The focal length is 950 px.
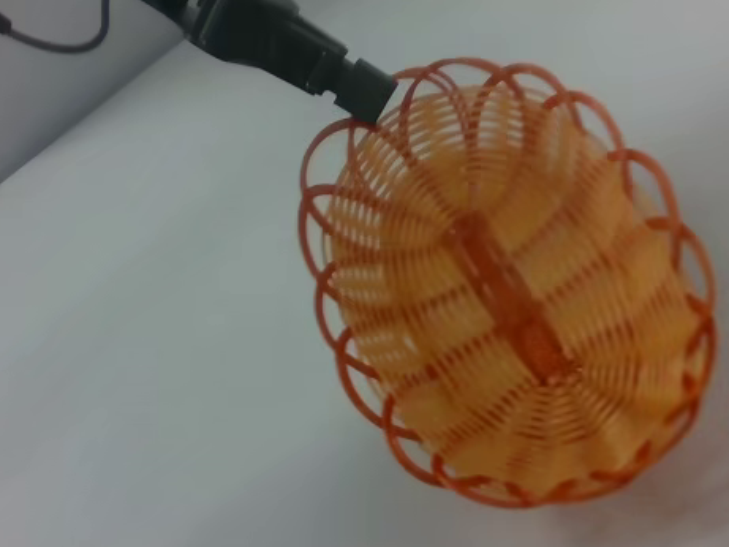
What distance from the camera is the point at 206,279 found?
0.548 metres

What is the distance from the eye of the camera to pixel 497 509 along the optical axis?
347 millimetres

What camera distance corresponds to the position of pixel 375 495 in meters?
0.378

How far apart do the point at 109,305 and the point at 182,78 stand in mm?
263

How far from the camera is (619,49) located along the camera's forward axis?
0.519 meters

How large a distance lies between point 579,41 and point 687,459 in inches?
11.34

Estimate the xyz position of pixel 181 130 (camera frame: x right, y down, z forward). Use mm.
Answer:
(-134, -105, 704)

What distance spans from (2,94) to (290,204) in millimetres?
322

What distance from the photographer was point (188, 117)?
0.714 m

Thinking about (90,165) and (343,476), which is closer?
(343,476)

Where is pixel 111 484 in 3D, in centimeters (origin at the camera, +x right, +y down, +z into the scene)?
(-12.2, 10.2, 45.6)

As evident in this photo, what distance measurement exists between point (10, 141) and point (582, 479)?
60.1 cm

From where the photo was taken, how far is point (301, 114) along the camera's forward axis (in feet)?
2.087

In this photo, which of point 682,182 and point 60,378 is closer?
point 682,182

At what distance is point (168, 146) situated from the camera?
694mm

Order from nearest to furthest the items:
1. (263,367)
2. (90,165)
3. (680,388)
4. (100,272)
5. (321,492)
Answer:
(680,388)
(321,492)
(263,367)
(100,272)
(90,165)

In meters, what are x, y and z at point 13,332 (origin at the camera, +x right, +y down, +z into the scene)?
(-0.223, 0.038, 0.605)

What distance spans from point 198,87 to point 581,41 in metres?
0.320

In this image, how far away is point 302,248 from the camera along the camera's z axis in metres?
0.499

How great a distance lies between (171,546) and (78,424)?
0.123 meters

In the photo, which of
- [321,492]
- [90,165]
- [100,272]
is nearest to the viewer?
[321,492]

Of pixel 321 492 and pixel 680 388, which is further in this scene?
pixel 321 492

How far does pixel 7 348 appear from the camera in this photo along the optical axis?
0.595 m
